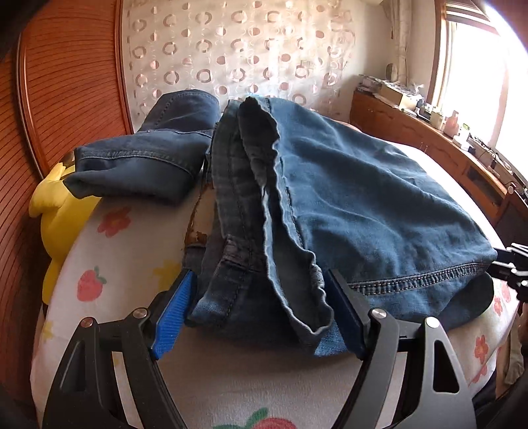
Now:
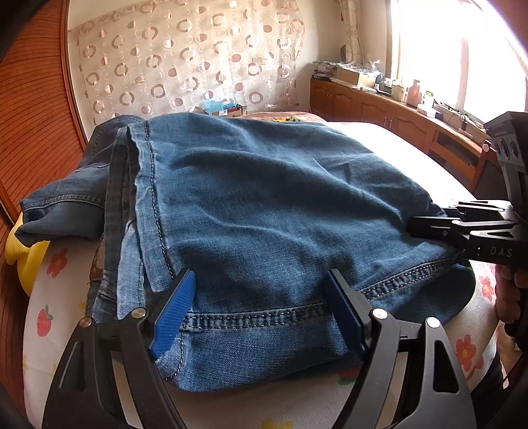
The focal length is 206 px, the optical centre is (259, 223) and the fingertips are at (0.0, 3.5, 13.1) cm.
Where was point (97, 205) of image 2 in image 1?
[183, 168]
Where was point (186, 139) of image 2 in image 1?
[291, 126]
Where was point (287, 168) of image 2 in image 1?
[378, 171]
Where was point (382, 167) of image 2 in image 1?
[437, 187]
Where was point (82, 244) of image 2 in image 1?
[154, 206]
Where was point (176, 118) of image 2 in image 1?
[285, 103]
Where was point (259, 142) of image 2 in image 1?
[347, 145]
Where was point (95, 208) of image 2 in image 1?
[180, 171]
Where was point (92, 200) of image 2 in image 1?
[179, 162]
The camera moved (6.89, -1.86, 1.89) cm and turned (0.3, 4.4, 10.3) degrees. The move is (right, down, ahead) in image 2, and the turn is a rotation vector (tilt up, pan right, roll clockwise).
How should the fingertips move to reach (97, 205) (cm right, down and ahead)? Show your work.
In image 1: (183, 168)
Lens distortion: too large to triangulate
Depth by eye ~ 15.9 cm
Right of the camera ~ -16.2 cm
Down from the camera ~ -1.9 cm
Offset = (right, down, depth) - fingertips = (-16.2, -1.9, 15.9) - (0.0, 3.5, 13.1) = (-16.2, -5.4, 2.8) cm
If I closed now, would that point be between the fingertips? no
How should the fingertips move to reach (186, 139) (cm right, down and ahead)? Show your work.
In image 1: (291, 126)
Lens distortion: too large to triangulate
Depth by eye ~ 15.7 cm
Right of the camera ~ -6.2 cm
Down from the camera ~ -7.2 cm
Offset = (right, down, depth) - fingertips = (-6.2, -7.2, 15.7) - (0.0, 3.5, 13.1) = (-6.2, -10.7, 2.6) cm
If I closed now, would that point be between the fingertips? no
